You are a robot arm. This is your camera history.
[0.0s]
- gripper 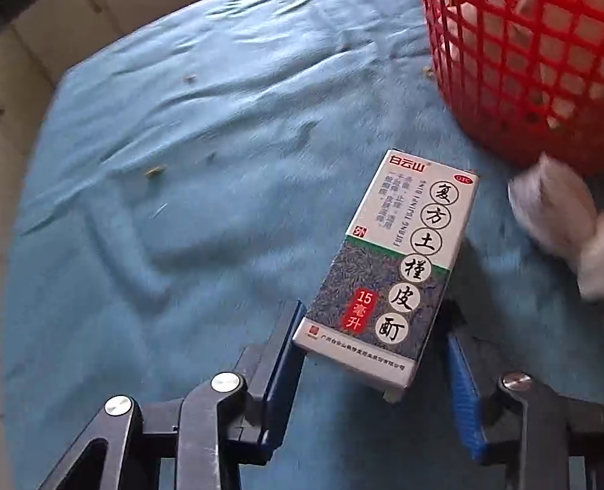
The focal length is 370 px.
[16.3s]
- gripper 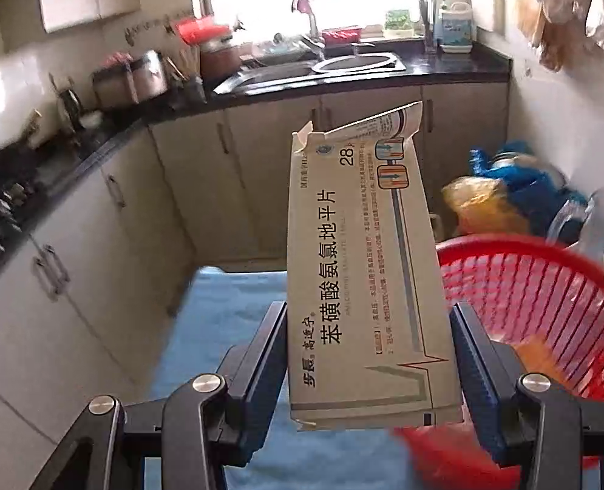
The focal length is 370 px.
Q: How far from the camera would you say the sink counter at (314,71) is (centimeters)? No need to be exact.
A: 135 cm
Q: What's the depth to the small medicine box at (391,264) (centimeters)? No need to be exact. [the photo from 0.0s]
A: 10 cm
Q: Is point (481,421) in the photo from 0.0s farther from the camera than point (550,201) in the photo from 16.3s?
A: no
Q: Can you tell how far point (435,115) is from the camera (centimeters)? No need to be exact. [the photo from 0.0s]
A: 17 cm
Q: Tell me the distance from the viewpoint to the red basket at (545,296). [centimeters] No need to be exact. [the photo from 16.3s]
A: 27 cm
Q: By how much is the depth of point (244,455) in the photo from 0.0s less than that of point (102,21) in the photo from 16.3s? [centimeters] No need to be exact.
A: 139 cm
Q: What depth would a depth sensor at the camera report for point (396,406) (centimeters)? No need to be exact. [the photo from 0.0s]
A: 12 cm
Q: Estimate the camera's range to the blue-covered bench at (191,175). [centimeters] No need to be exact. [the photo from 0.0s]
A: 19 cm
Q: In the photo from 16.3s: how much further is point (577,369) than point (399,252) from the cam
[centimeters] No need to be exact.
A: 12 cm
